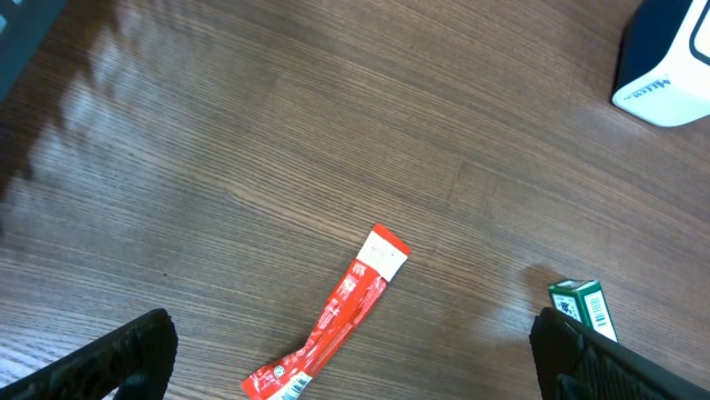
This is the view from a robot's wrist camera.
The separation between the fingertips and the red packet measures 177mm.
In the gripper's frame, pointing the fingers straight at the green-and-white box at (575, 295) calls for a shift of 178mm to the right and 123mm down.
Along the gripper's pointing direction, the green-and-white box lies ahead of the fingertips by 156mm.
